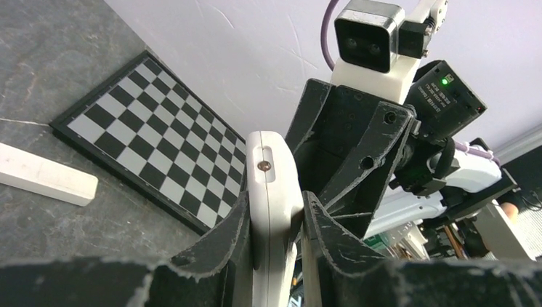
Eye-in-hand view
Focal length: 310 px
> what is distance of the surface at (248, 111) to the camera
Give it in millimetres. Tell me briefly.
In this image, the depth of the surface at (248, 111) is roughly 792 mm.
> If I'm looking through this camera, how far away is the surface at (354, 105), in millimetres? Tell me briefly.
From the viewpoint of this photo, the surface at (354, 105) is 225 mm away.
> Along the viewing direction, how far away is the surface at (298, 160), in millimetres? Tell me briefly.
The surface at (298, 160) lies at roughly 226 mm from the camera.
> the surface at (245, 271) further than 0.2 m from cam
no
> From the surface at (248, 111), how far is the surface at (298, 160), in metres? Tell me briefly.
From the surface at (248, 111) to the surface at (298, 160) it is 0.581 m.
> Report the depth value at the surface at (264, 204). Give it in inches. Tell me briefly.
Measured from the camera, the surface at (264, 204) is 4.3 in away.
